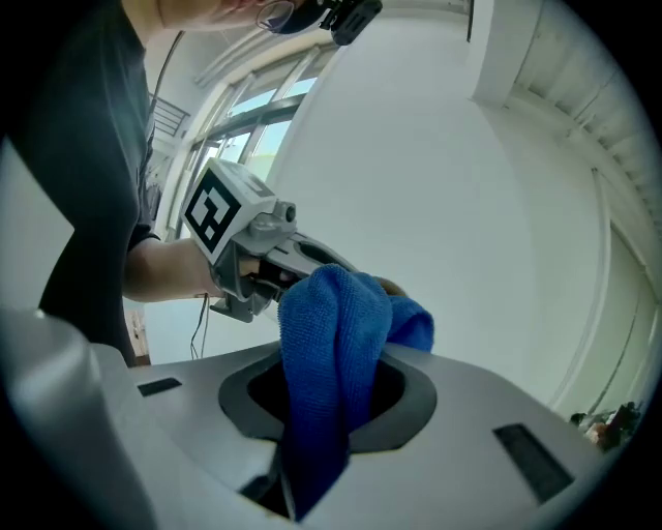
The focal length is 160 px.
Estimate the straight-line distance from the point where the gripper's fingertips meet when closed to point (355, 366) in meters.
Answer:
0.045

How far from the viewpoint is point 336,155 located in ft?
2.350

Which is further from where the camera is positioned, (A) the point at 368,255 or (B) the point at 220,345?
(B) the point at 220,345

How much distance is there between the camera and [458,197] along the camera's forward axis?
52.0 cm

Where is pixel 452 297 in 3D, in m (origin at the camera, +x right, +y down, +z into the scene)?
(0.514, 0.153, 0.561)

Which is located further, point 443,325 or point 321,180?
point 321,180

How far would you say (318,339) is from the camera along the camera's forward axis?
67 mm

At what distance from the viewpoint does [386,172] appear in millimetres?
633

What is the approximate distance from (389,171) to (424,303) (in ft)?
2.003

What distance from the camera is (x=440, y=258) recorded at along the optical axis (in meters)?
0.575

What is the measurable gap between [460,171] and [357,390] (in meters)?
0.829

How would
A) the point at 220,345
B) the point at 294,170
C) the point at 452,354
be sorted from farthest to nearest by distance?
the point at 220,345
the point at 294,170
the point at 452,354

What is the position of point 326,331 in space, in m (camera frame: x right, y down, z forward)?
(-0.003, 0.032, 0.068)

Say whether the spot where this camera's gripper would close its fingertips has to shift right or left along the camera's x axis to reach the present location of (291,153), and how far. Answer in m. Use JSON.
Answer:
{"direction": "left", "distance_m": 0.240}

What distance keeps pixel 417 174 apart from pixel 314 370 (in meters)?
0.773

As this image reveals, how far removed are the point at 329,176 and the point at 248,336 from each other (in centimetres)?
103.8

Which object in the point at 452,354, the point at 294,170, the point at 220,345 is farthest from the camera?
the point at 220,345

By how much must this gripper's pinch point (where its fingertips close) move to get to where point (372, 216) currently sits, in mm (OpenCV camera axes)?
(191, -255, 569)

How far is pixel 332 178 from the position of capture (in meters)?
0.737

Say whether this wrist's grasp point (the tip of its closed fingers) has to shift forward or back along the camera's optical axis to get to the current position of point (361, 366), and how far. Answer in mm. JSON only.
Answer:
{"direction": "back", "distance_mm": 40}

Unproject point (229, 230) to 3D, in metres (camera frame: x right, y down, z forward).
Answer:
(-0.075, -0.023, 0.101)

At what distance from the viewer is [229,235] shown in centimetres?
10.2

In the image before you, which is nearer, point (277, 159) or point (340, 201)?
point (340, 201)

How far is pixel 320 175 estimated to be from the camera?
2.499ft

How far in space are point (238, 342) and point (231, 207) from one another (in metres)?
1.145

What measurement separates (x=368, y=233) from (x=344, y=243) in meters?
0.123

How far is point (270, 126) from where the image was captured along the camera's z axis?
1.289m
